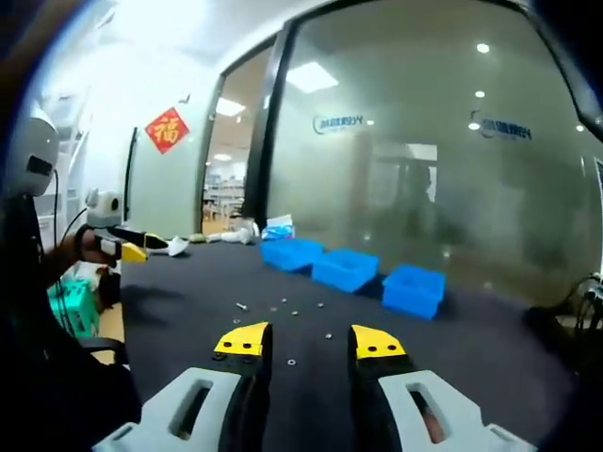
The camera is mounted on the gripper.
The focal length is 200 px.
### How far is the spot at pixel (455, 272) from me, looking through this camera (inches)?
Around 20 in.

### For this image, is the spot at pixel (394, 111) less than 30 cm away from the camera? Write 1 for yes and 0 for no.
0

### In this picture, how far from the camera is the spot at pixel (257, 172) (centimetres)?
Maybe 98 cm.

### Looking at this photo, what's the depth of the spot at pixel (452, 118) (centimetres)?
About 45 cm from the camera.

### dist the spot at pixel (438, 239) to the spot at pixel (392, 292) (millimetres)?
About 326 mm.

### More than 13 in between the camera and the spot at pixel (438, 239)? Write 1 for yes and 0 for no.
1

